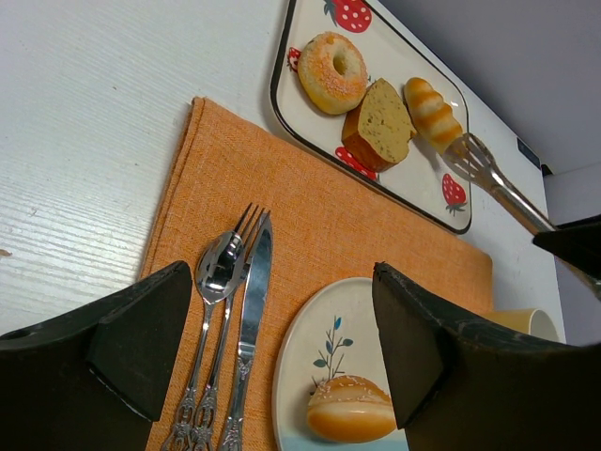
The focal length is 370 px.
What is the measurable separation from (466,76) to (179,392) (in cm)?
71.0

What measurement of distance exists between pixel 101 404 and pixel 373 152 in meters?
0.381

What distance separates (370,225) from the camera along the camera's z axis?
400 millimetres

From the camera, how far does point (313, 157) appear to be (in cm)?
36.2

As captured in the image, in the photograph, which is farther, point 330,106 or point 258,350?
point 330,106

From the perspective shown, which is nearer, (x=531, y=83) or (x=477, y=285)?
(x=477, y=285)

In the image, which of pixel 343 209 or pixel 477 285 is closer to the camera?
pixel 343 209

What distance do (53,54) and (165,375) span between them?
0.825ft

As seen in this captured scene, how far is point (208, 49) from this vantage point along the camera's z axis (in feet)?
1.104

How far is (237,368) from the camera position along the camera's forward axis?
0.277 m

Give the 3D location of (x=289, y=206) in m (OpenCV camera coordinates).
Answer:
(-0.003, -0.021, 0.339)

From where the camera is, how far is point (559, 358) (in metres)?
0.046

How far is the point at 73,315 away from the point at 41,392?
0.031m

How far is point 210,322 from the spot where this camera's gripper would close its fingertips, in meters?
0.145

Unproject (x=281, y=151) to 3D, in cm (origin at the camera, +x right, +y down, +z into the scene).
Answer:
(-1.1, -7.1, 33.8)

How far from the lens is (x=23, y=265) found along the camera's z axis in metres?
0.217

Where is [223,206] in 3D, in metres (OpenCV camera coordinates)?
(-0.057, -0.018, 0.297)

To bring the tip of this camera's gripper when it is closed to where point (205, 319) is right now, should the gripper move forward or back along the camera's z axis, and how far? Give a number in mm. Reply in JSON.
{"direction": "forward", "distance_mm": 120}

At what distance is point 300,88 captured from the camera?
1.294 ft

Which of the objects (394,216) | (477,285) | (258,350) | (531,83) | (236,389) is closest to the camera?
(236,389)

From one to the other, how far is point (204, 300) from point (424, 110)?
37.4 cm

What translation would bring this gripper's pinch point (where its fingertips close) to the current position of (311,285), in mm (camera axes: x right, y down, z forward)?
(22, 35, 189)

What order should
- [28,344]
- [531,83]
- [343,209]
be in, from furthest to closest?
[531,83] > [343,209] > [28,344]

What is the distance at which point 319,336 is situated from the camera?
0.324 m

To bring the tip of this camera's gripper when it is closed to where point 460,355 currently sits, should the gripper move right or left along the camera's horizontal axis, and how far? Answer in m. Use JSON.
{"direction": "right", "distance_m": 0.038}

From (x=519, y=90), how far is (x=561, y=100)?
7.9cm

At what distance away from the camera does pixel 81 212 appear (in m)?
0.243
